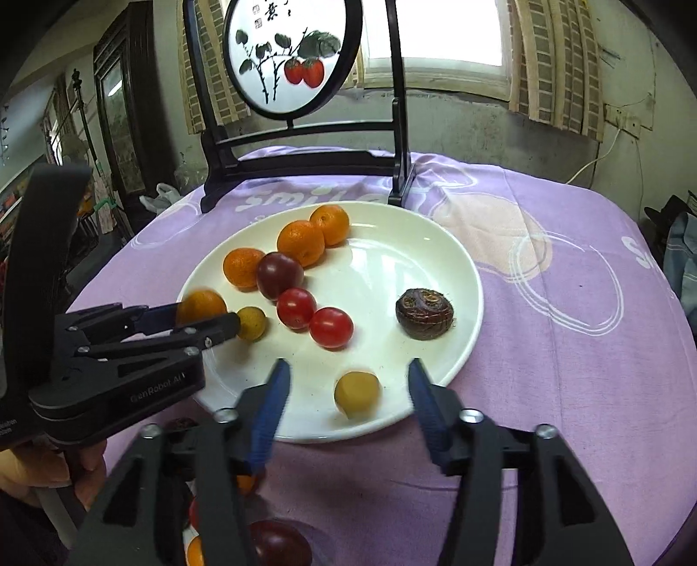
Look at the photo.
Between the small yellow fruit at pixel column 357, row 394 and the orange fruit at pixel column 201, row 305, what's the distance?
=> Approx. 119 millimeters.
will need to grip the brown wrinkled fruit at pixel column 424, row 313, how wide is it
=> Approx. 41 millimeters.
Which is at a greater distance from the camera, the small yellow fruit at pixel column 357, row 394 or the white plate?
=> The white plate.
